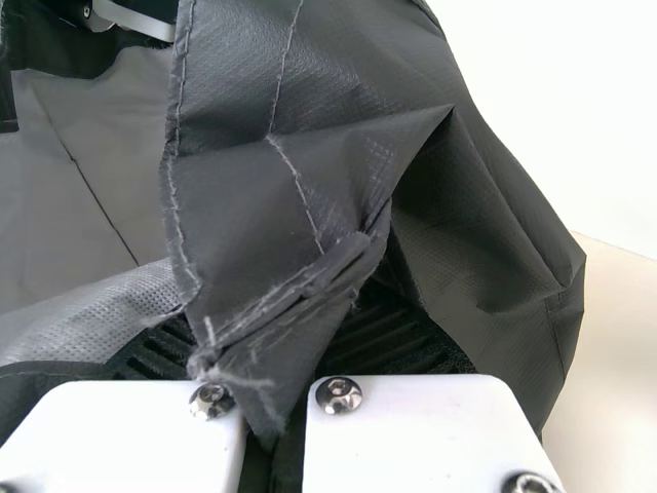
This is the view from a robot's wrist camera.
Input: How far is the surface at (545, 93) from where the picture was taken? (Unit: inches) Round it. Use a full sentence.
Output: The surface at (545, 93) lies at roughly 12 inches from the camera.
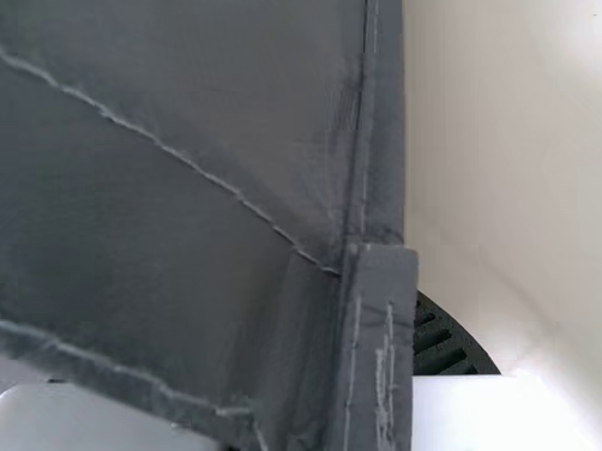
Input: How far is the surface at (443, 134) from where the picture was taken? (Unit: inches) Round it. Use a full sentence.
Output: The surface at (443, 134) lies at roughly 7 inches from the camera.
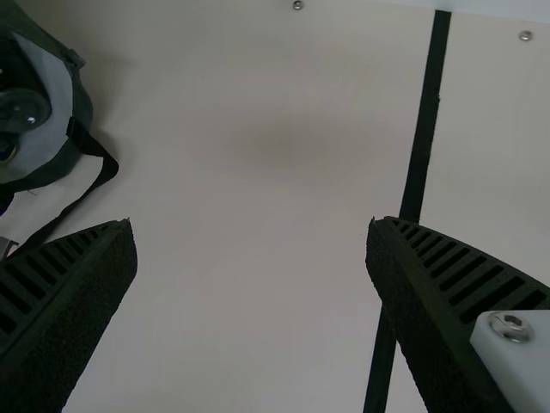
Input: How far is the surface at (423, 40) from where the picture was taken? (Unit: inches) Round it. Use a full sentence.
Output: The surface at (423, 40) lies at roughly 15 inches from the camera.
